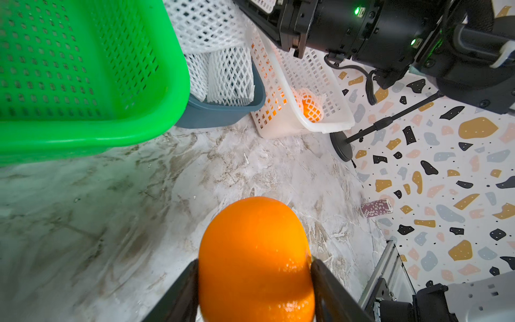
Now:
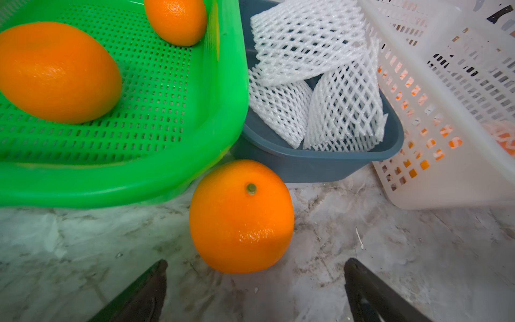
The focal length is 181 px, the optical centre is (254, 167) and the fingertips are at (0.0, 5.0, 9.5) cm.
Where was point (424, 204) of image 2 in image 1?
[274, 135]
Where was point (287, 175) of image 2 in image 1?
[200, 123]
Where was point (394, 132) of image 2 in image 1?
[261, 93]
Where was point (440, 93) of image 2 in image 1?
[279, 73]
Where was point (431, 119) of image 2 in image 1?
[277, 86]
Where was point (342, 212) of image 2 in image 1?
[236, 144]
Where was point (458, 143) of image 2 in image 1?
[286, 101]
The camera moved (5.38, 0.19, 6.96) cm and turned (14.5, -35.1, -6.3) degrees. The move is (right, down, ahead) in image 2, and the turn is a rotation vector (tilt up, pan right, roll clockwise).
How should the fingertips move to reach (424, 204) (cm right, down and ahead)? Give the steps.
In image 1: (274, 135)
Lens distortion: small, but non-square pixels can throw off triangulation
Estimated depth: about 16.6 cm
Right of the camera: about 15.7 cm
Down from the camera: about 3.1 cm
From the fingertips = (right, down, depth) - fingertips = (15.7, 3.1, 16.6) - (0.0, 5.0, 9.5) = (15.7, -1.9, 7.1) cm
Is that point where the fingertips would close? no
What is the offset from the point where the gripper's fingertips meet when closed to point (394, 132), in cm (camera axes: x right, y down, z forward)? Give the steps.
In image 1: (261, 93)
Lens distortion: small
With the camera's turn undone = (261, 93) rotated by (-14.5, 35.1, 6.3) degrees = (394, 140)
Disparity in y = 140 - 132 = 8 px, too small to triangulate
Estimated depth: about 14.9 cm
Right of the camera: about 11.6 cm
Down from the camera: about -2.7 cm
From the fingertips = (right, down, depth) - fingertips = (11.6, -2.7, 14.9) - (0.0, 5.0, 9.5) = (11.6, -7.7, 5.4) cm
Is that point where the fingertips would close? no
